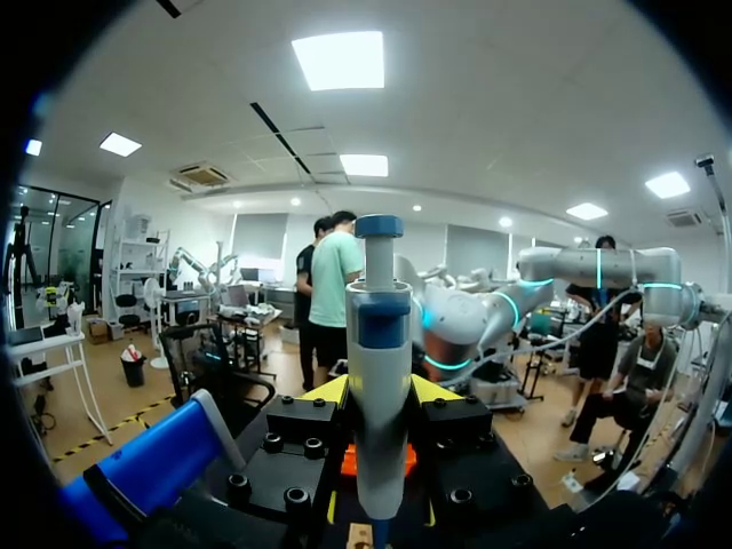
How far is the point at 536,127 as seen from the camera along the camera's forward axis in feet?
4.878

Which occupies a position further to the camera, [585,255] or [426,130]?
[426,130]

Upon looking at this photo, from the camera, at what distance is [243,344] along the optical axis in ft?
7.715

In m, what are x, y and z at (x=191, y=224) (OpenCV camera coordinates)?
(-4.089, -1.356, 4.060)

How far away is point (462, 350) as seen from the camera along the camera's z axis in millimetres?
346

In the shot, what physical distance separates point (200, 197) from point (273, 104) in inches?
127.86

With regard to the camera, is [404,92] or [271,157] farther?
[271,157]

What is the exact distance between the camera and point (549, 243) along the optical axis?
519.9cm

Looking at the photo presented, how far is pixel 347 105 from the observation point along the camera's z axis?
168.6 cm

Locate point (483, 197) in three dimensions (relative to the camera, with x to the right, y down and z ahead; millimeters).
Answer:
(1756, -1483, 3583)

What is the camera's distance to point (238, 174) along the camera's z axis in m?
3.101

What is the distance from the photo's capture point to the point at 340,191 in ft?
12.401

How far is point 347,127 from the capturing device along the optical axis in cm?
205.9

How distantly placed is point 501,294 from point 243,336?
2.792 m

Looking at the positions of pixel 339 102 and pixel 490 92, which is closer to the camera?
pixel 490 92

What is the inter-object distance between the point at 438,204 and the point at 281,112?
3015 mm

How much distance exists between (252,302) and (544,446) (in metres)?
5.414
